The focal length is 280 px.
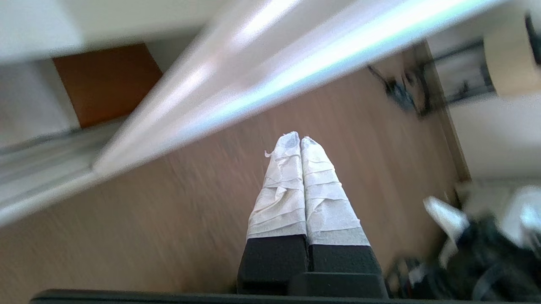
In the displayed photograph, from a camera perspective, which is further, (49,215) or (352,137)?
(352,137)

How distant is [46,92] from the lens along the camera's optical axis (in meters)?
0.488

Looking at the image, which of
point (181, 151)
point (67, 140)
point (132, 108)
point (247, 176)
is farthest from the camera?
point (247, 176)

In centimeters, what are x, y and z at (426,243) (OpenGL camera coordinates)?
(95.4, -53.9, -168.0)

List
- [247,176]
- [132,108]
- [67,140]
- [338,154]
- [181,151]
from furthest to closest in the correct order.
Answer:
1. [338,154]
2. [247,176]
3. [181,151]
4. [132,108]
5. [67,140]

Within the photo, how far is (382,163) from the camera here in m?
1.617

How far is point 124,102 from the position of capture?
57.5 cm

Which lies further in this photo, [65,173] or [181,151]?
[181,151]

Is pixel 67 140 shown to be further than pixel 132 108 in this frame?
No

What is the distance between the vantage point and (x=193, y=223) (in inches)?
32.58

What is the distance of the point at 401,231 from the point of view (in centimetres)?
164.3

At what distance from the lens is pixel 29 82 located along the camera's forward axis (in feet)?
1.552

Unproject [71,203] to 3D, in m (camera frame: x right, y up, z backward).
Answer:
(-0.475, -0.112, -0.649)

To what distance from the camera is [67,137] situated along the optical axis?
0.511 m

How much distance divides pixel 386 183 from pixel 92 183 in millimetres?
1461

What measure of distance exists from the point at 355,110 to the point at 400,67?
554 millimetres

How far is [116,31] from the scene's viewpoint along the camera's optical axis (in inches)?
10.70

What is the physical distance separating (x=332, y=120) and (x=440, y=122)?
1.117m

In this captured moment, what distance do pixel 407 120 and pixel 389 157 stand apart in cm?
39.0

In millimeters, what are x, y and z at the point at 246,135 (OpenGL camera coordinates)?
(-92, 75, -1011)

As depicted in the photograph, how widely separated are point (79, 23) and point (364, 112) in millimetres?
1491

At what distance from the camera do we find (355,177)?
1414 millimetres

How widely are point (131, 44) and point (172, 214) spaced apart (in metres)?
0.457
